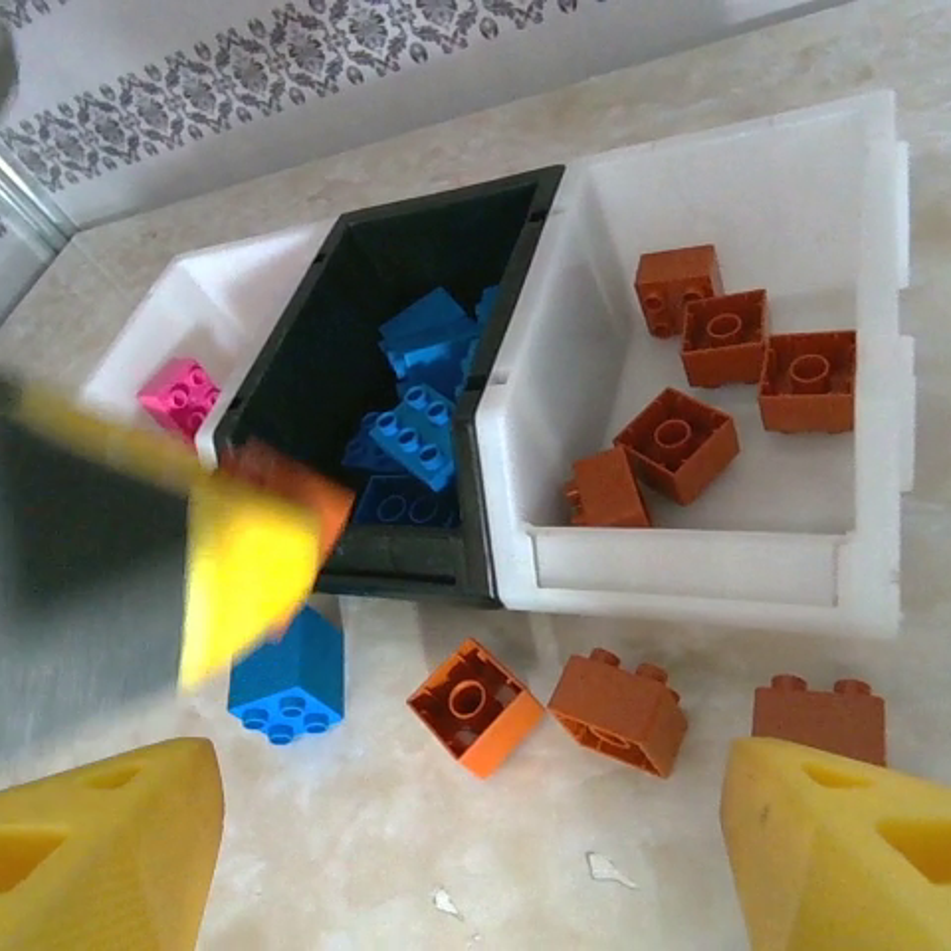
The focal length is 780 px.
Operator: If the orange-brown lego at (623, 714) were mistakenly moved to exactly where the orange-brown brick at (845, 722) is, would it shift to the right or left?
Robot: right
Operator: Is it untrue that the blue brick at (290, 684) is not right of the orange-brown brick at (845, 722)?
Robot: no
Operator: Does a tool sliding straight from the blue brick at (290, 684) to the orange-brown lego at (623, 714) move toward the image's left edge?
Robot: no
